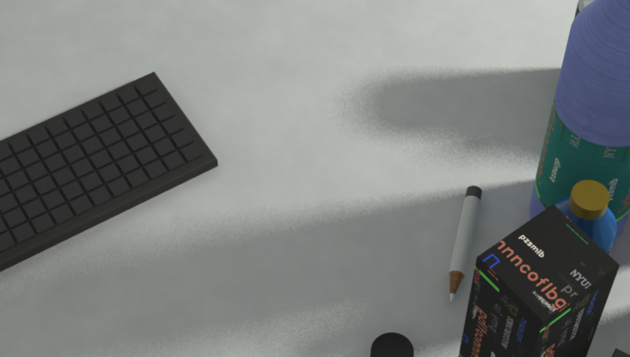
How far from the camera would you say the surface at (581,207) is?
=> The depth is 94.1 cm.
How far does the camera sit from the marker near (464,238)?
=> I'd estimate 106.4 cm.
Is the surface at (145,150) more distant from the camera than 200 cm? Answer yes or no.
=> No
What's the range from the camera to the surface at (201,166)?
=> That's 111.7 cm.
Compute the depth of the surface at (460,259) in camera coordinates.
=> The surface at (460,259) sits about 105.1 cm away.
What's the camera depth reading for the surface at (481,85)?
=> It's 118.9 cm away.
